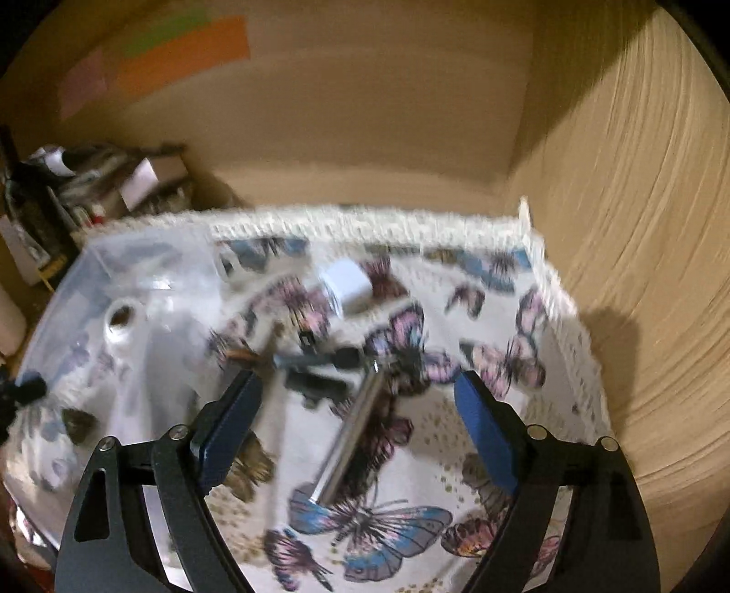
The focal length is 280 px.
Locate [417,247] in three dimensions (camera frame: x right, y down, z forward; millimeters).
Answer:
(62, -57, 281)

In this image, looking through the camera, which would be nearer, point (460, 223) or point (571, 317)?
point (571, 317)

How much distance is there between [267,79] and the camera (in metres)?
0.232

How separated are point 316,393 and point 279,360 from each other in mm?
38

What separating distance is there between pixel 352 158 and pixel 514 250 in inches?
8.46

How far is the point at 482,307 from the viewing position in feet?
0.762

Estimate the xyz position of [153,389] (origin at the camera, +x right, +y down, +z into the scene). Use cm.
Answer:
(-16.5, 7.0, 17.8)

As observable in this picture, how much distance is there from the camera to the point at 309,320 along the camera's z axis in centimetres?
22.6

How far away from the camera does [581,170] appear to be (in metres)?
0.159

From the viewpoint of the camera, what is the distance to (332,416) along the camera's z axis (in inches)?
6.95

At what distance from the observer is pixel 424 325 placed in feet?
0.733

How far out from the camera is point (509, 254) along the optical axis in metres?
0.263

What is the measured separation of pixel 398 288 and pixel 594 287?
170mm

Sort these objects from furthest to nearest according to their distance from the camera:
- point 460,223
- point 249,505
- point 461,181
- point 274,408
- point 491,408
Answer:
point 461,181 → point 460,223 → point 274,408 → point 249,505 → point 491,408

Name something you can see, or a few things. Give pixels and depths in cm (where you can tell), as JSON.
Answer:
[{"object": "slim silver metal rod", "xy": [351, 433], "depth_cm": 15.9}, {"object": "clear plastic bin", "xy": [91, 264]}]

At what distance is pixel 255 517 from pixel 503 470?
150 mm

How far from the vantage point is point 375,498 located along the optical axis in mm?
140

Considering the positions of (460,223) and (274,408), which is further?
(460,223)
